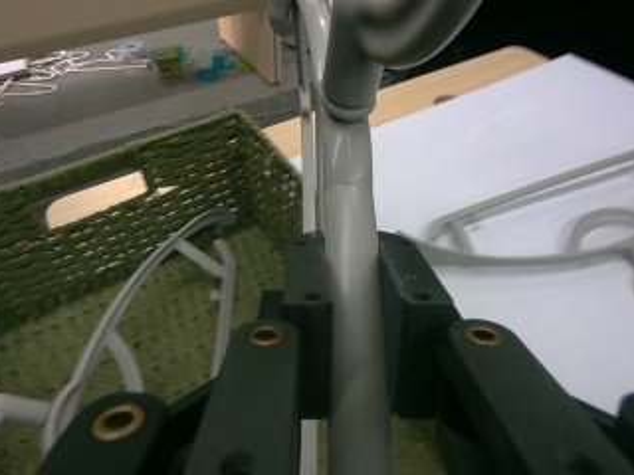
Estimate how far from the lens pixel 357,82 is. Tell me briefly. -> 10.0 cm from the camera.
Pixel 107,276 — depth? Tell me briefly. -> About 38.1 cm from the camera.
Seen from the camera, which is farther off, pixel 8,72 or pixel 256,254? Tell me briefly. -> The more distant is pixel 8,72.
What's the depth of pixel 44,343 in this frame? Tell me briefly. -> 33.7 cm.
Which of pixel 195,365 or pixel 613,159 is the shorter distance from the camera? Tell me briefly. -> Should be pixel 195,365.
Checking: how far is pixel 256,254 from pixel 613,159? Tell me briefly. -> They're about 44.2 cm apart.
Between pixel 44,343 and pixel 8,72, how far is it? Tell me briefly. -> I get 212.9 cm.
